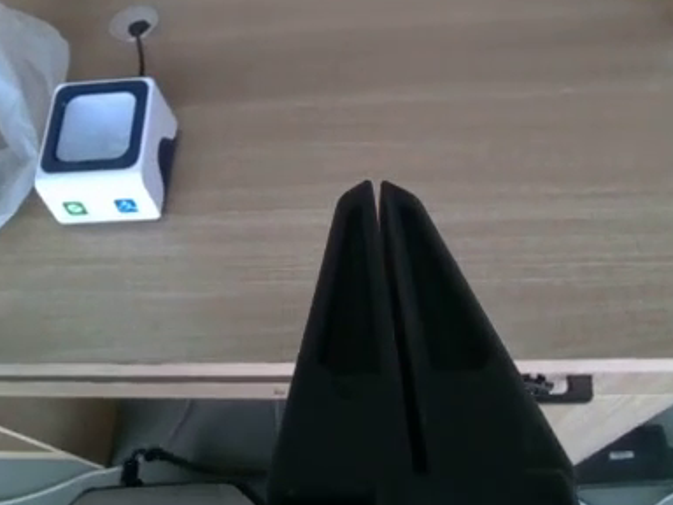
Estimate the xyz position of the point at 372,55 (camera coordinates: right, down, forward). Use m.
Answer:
(0.036, -0.197, 0.564)

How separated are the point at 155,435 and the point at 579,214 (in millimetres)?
890

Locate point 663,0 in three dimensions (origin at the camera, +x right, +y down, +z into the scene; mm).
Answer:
(332, -256, 572)

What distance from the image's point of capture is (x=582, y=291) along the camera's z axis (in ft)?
1.416

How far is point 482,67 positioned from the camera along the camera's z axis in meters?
0.547

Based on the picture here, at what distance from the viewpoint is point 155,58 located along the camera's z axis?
584mm

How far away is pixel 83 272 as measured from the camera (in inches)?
18.12

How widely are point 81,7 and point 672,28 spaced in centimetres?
63.0

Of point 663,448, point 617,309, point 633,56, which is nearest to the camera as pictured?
point 617,309

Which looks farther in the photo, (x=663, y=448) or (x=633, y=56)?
(x=663, y=448)

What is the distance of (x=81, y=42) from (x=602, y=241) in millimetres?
556

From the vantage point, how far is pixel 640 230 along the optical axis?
0.454 metres

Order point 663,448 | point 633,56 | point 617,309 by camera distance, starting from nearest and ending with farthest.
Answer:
point 617,309 < point 633,56 < point 663,448

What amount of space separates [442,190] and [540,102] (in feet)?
0.446

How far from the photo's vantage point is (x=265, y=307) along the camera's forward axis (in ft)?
1.427

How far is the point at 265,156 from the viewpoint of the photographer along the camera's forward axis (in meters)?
0.508

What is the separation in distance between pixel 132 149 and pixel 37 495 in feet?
2.847

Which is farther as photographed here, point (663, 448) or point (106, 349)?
point (663, 448)

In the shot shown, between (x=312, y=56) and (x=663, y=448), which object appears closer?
(x=312, y=56)

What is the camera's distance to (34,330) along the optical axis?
438 millimetres

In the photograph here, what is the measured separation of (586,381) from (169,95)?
457 millimetres

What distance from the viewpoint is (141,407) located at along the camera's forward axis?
3.610 feet

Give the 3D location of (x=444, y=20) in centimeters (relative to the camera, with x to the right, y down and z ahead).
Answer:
(11.2, -24.1, 58.4)
